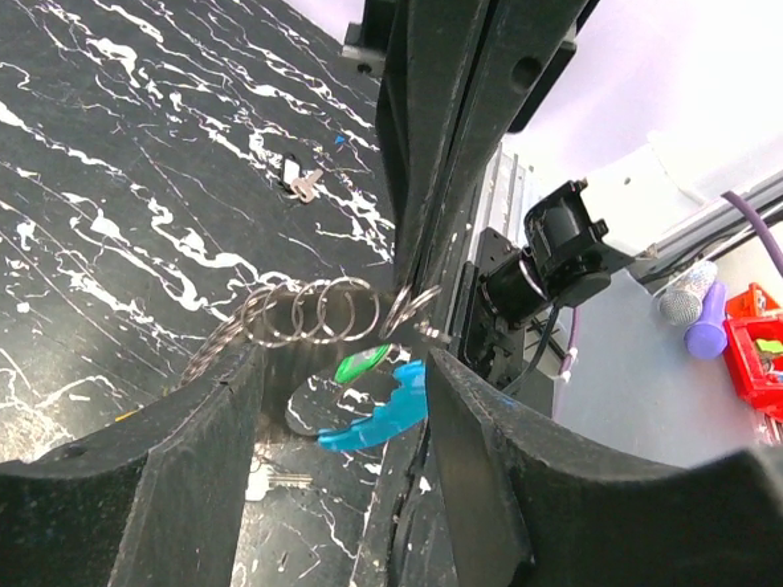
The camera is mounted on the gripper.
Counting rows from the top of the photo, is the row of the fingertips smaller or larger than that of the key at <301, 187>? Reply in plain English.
The row number is larger for the fingertips.
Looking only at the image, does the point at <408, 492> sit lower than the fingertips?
Yes.
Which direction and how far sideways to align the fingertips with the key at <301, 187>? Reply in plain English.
Measured left/right from the fingertips, the key at <301, 187> sits 0.043 meters left.
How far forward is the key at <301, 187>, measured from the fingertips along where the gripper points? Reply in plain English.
The approach-axis offset between the TCP and the key at <301, 187> is 0.301 meters.
